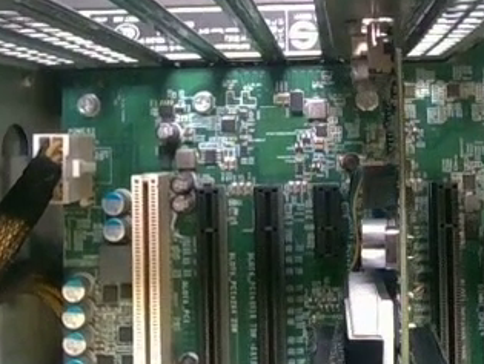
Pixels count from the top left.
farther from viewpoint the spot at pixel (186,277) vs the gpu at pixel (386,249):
The spot at pixel (186,277)
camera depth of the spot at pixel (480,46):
8 inches
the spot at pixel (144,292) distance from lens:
8 inches
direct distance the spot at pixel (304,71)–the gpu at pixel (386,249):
3 inches
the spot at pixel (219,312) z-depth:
9 inches
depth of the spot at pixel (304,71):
8 inches
